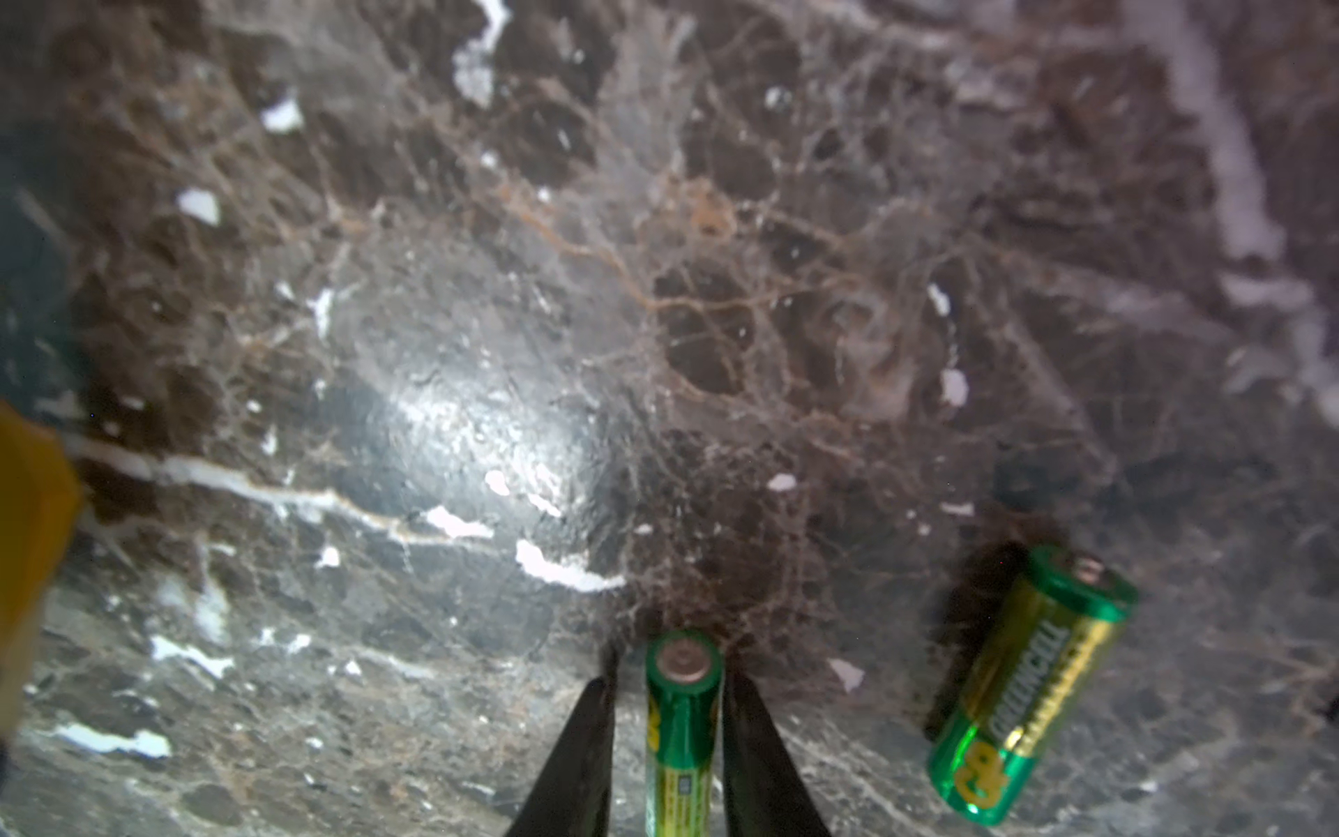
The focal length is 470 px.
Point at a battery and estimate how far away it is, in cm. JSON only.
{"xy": [1067, 602], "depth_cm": 6.9}
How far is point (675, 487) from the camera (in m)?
0.081
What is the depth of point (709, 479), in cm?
8.0
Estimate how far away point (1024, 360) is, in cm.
6.9
